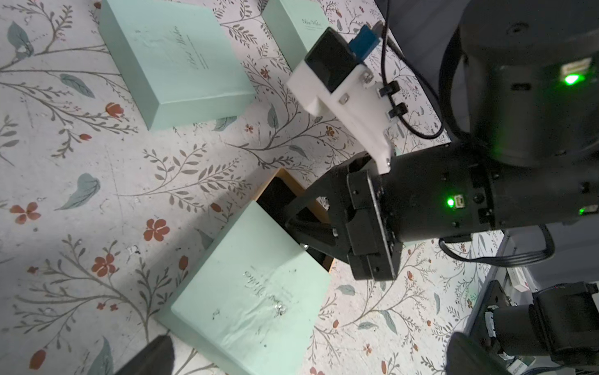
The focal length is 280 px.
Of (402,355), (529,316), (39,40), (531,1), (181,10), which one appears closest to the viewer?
(531,1)

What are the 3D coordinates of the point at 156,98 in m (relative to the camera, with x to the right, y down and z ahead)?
(-0.103, -0.060, 0.203)

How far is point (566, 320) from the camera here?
321mm

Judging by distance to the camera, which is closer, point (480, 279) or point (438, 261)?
point (438, 261)

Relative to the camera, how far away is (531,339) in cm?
35.7

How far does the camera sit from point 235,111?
0.905ft

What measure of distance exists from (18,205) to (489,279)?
0.62 m

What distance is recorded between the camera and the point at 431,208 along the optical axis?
157 millimetres

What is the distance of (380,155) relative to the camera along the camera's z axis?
0.552ft

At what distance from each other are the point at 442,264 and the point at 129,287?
1.337 feet

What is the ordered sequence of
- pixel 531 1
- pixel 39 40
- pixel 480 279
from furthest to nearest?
pixel 480 279 > pixel 39 40 > pixel 531 1

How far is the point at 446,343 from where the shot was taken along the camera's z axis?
1.135 ft

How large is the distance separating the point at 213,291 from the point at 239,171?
0.12m

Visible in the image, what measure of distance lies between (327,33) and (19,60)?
20.7 centimetres

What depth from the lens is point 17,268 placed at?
0.507 ft

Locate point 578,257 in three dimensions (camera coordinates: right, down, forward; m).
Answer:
(0.595, 0.140, 0.568)

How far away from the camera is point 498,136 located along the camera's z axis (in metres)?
0.11

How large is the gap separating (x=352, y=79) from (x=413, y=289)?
282 mm

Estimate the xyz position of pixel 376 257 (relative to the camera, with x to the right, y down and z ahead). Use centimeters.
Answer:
(4.4, 3.7, 15.6)

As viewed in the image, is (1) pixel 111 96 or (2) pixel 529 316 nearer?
(1) pixel 111 96

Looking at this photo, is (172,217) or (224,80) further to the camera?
(224,80)

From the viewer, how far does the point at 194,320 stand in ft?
0.52

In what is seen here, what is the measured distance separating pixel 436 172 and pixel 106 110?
0.24 m
